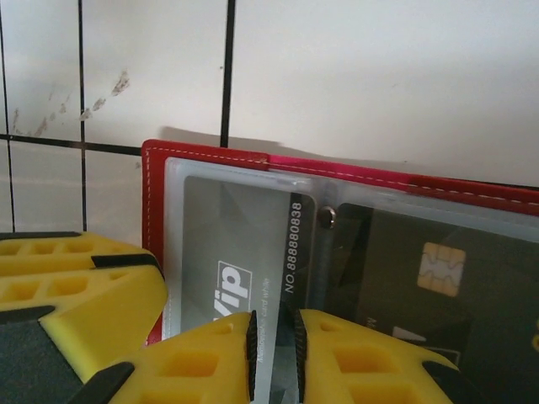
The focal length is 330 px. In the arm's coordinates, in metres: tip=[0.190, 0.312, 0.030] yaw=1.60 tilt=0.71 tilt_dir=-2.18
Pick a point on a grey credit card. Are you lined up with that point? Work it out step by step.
Grey credit card: at (242, 263)
Going straight down, the gripper lands at: (291, 318)
Offset right in the picture ~ -0.019 m
Offset up in the picture ~ 0.015 m
Picture right, in the arm's axes = (cos(yaw), sin(yaw)) = (cos(1.60), sin(1.60)) = (-0.029, 1.000)
Picture up, in the arm's axes = (-sin(yaw), cos(yaw)) = (-1.000, -0.029)
Move = offset right * picture right + offset up * picture up = -0.019 * (-0.029, 1.000) + 0.015 * (-1.000, -0.029) = (-0.014, -0.019) m
Goal = tip + move = (0.190, 0.312) + (-0.014, -0.019) = (0.176, 0.293) m
Length of the move = sqrt((-0.014)**2 + (-0.019)**2) = 0.024 m
Lined up (within 0.02 m)? 0.024 >= 0.02, so no
